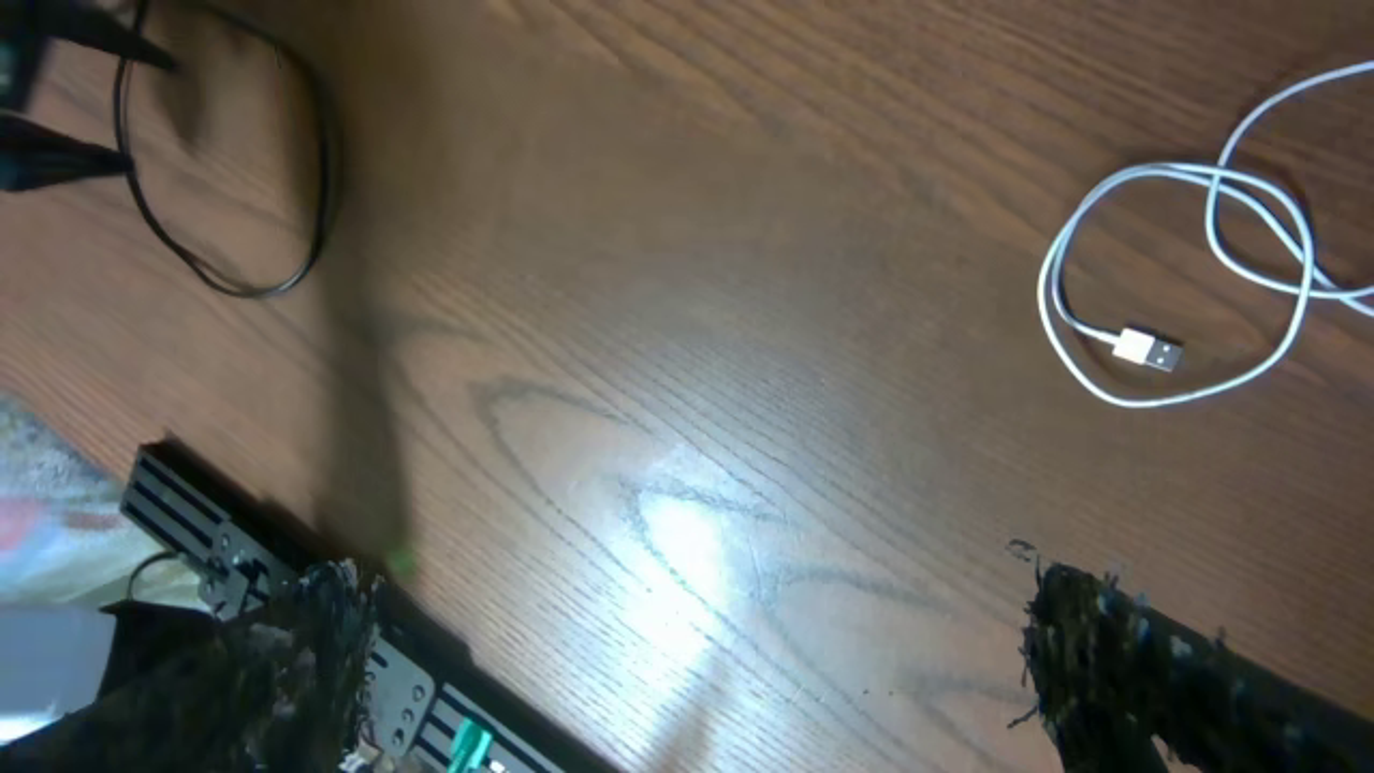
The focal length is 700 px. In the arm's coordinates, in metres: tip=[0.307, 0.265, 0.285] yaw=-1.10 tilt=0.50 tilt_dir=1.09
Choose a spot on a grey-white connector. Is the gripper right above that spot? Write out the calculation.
Grey-white connector: pixel (1143, 351)
Going straight down, the gripper lands at: (850, 433)
Error right in the picture ≈ 0.134 m
Error up in the picture ≈ 0.044 m
Picture right, in the arm's axes = (cos(yaw), sin(yaw)) = (cos(-1.10), sin(-1.10)) = (0.454, -0.891)
Picture up, in the arm's axes = (-sin(yaw), cos(yaw)) = (0.891, 0.454)
Move = error right × picture right + error up × picture up = 0.134 × (0.454, -0.891) + 0.044 × (0.891, 0.454) = (0.100, -0.099) m
Target = tip + move = (0.307, 0.265) + (0.100, -0.099) = (0.407, 0.166) m
Length of the move = √(0.100² + (-0.099)²) = 0.141 m
Lined up (within 0.02 m)? 0.141 ≥ 0.02, so no
